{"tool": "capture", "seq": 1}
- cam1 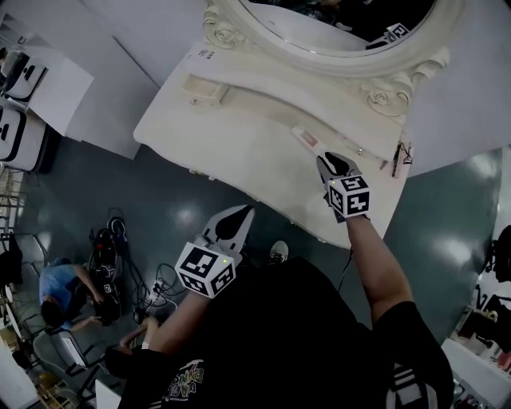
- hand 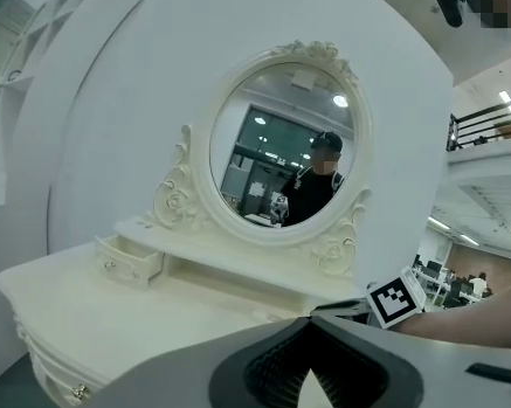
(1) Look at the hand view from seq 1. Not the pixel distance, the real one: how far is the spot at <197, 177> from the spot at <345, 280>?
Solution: 0.573 meters
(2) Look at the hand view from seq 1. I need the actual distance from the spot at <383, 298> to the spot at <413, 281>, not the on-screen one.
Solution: 0.056 meters
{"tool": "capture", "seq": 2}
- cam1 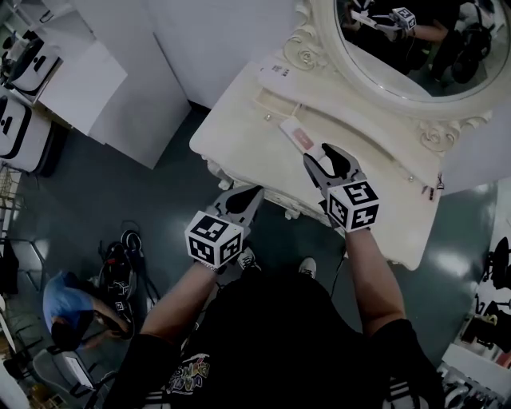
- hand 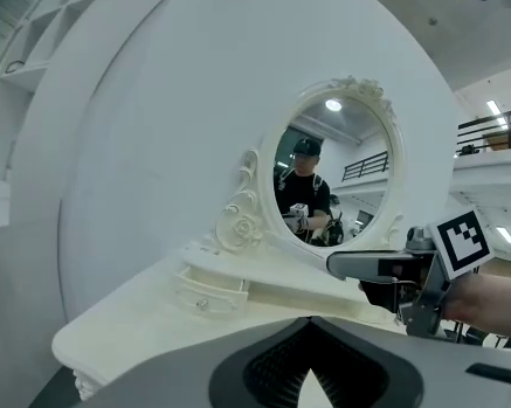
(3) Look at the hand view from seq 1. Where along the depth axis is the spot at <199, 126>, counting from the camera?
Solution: 0.547 meters
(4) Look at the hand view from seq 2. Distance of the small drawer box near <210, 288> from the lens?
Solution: 0.356 meters
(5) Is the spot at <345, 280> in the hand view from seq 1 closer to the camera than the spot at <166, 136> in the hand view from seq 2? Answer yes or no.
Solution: yes
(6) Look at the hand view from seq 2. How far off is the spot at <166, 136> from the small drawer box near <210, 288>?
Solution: 0.509 meters
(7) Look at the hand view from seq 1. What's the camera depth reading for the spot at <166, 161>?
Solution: 0.566 meters
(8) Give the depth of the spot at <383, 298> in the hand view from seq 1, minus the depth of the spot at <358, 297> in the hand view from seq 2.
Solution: -0.255 meters
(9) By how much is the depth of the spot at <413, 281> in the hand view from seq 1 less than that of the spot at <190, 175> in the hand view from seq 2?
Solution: 0.409 meters
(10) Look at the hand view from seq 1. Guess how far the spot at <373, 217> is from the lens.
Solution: 0.495 meters
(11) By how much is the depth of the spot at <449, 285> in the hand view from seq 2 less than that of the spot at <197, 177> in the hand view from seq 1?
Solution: 0.447 meters
